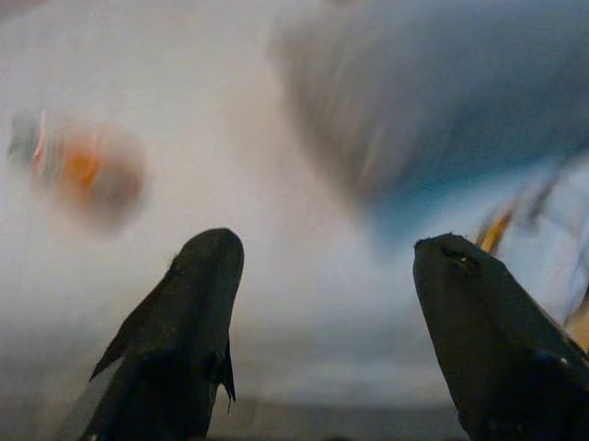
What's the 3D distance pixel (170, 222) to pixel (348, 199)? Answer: Close to 15.2 centimeters.
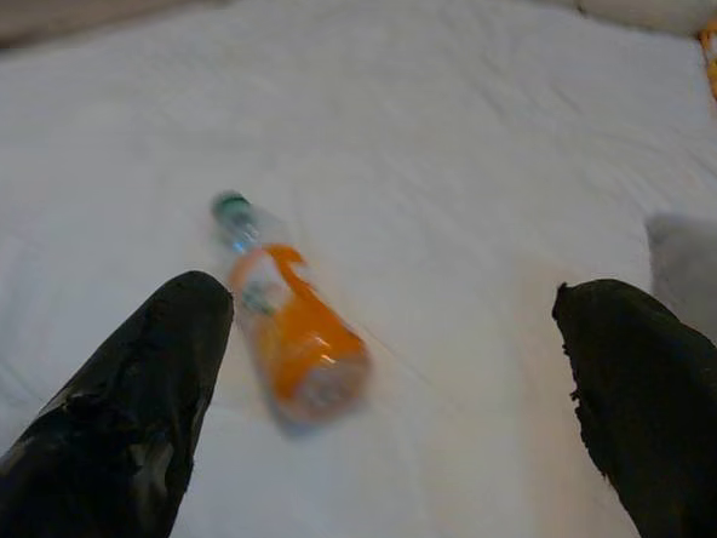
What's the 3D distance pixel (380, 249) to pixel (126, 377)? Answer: Close to 31.4 centimeters.
